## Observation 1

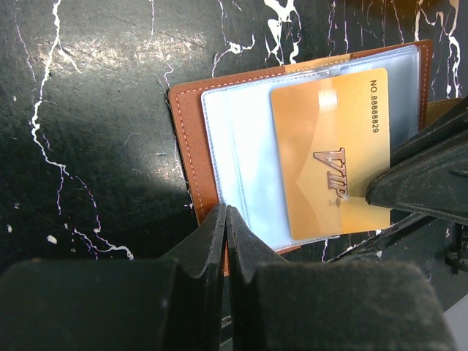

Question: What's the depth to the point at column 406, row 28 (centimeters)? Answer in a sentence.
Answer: The depth of the point at column 406, row 28 is 20.2 cm.

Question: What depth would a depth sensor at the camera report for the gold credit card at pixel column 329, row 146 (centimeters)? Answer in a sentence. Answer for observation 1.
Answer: The gold credit card at pixel column 329, row 146 sits 14.1 cm from the camera.

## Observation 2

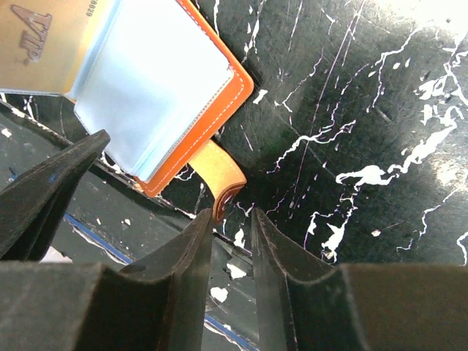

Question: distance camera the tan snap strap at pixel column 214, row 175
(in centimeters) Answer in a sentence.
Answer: From the look of it, the tan snap strap at pixel column 214, row 175 is 16.0 cm from the camera.

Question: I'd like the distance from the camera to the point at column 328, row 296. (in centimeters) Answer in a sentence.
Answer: The range from the camera to the point at column 328, row 296 is 3.6 cm.

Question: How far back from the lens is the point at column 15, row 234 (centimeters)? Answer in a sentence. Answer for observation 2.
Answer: From the look of it, the point at column 15, row 234 is 9.9 cm from the camera.

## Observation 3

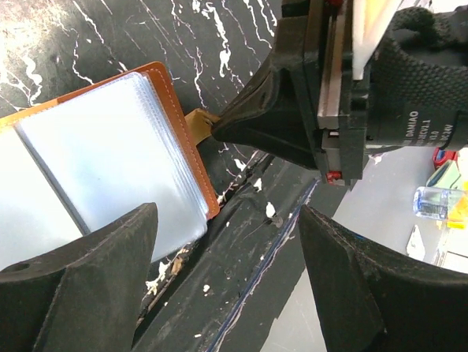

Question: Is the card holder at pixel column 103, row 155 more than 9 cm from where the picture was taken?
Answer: Yep

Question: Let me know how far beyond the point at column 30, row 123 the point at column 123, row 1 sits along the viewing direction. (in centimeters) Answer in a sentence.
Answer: With the point at column 30, row 123 set to zero depth, the point at column 123, row 1 sits at 5.4 cm.

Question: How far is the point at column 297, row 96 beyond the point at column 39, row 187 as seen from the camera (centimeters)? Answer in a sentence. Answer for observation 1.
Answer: Taking the point at column 39, row 187 as the reference, the point at column 297, row 96 is farther away by 2.3 cm.

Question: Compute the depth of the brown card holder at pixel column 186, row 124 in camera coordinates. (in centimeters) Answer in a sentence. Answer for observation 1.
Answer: The brown card holder at pixel column 186, row 124 is at a depth of 13.2 cm.

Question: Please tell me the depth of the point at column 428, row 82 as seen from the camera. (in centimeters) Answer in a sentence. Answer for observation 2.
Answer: The point at column 428, row 82 appears at a camera distance of 10.7 cm.

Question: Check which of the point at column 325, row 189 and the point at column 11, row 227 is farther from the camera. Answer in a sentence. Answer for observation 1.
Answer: In terms of distance to the camera, between the point at column 325, row 189 and the point at column 11, row 227 the larger belongs to the point at column 325, row 189.

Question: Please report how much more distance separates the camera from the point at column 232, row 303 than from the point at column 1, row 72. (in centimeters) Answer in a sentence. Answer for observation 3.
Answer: Compared with the point at column 1, row 72, the point at column 232, row 303 is farther from the lens by 11.6 cm.

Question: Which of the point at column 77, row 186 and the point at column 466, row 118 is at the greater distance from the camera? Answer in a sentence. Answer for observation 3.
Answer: Of the point at column 77, row 186 and the point at column 466, row 118, the camera is farther from the point at column 77, row 186.

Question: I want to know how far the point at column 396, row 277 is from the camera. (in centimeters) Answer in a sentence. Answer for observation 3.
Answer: The picture puts the point at column 396, row 277 at a depth of 6.3 cm.

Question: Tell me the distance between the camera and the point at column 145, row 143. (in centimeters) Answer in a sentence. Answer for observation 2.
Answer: The distance between the lens and the point at column 145, row 143 is 16.0 cm.

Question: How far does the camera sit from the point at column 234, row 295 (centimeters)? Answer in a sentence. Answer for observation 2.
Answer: The distance from the camera to the point at column 234, row 295 comes out to 20.5 cm.

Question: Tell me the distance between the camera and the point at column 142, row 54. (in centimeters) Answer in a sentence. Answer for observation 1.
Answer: The distance from the camera to the point at column 142, row 54 comes out to 12.2 cm.

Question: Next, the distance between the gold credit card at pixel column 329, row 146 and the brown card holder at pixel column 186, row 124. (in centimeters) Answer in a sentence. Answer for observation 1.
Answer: The distance separating the gold credit card at pixel column 329, row 146 and the brown card holder at pixel column 186, row 124 is roughly 7.0 cm.

